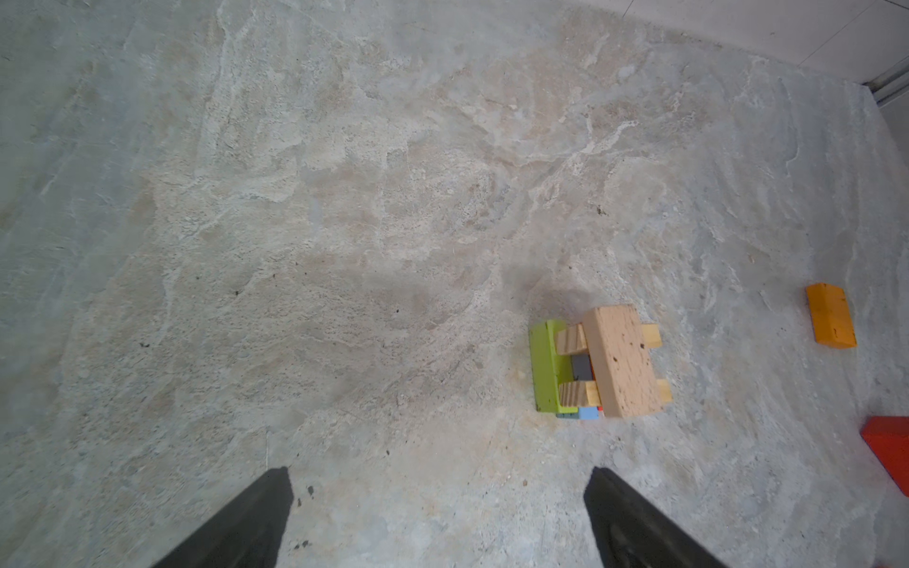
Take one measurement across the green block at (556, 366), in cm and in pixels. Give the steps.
True span ≈ 2.9 cm
Edge pixels: (532, 370), (571, 365)
Span in the image = √((571 - 532)² + (370 - 365)²) = 39 px
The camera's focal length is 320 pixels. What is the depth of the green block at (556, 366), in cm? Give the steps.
Distance from the camera = focal length × true span / span in the image = 320 × 2.9 / 39 = 23.8 cm
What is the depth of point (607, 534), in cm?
8.2
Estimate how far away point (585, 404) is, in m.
0.19
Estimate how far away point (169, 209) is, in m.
0.23
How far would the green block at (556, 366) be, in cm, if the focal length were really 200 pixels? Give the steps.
Distance from the camera = focal length × true span / span in the image = 200 × 2.9 / 39 = 14.9 cm
